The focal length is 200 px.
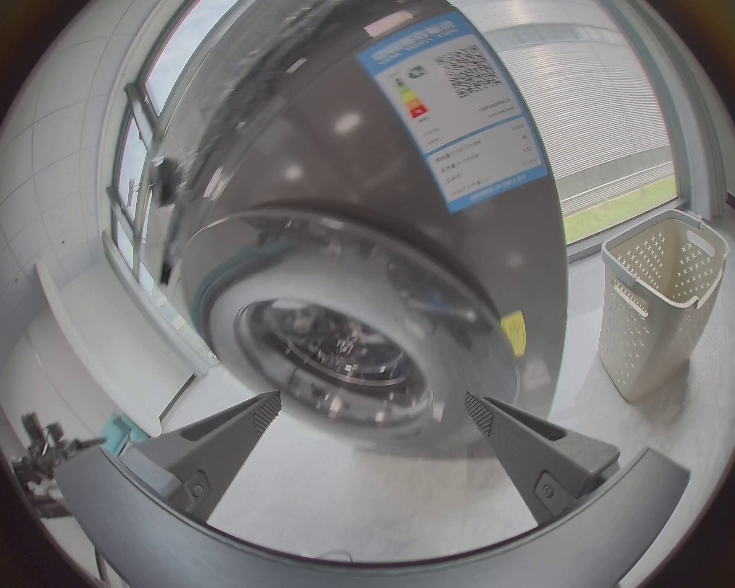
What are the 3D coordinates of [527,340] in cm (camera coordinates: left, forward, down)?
(-14.5, 14.9, 4.3)

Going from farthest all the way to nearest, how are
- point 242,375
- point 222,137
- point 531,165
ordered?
point 242,375 → point 222,137 → point 531,165

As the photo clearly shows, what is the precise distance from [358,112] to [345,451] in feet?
2.803

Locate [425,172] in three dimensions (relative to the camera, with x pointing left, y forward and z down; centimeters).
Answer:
(-3.3, 10.2, -7.1)

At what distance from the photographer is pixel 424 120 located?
0.085m

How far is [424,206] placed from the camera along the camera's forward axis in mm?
115

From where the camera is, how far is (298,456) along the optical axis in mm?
655

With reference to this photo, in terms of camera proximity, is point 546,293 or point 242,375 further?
point 242,375

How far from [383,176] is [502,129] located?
7.5 cm

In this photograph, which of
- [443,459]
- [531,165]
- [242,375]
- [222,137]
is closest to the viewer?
[531,165]

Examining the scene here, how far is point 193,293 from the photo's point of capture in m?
0.261

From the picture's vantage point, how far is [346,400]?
0.372m

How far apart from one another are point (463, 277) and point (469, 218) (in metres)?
0.044

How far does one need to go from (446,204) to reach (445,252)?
3.2 centimetres

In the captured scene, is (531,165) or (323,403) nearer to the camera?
(531,165)

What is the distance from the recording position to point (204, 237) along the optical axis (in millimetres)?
178

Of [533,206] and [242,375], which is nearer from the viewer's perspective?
[533,206]

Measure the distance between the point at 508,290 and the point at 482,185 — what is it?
0.079 metres

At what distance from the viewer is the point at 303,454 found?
65.8cm

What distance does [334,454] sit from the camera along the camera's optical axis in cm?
60.8

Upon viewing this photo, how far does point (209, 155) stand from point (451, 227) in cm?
19.9

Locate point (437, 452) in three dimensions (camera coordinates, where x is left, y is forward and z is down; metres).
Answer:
(-0.197, 0.454, 0.455)

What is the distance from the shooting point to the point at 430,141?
0.091m
